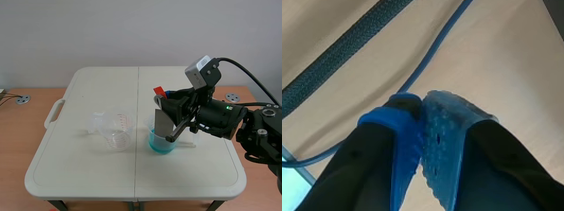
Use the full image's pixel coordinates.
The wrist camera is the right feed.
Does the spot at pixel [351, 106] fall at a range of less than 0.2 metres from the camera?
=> Nope
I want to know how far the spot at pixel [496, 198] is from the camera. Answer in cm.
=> Close to 9.0 centimetres.
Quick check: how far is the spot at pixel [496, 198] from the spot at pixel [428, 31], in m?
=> They're about 0.228 metres apart.
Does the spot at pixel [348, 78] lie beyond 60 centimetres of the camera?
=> Nope
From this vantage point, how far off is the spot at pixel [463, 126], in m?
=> 0.105 metres, roughly.
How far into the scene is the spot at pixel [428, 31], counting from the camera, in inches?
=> 12.0 inches or so.
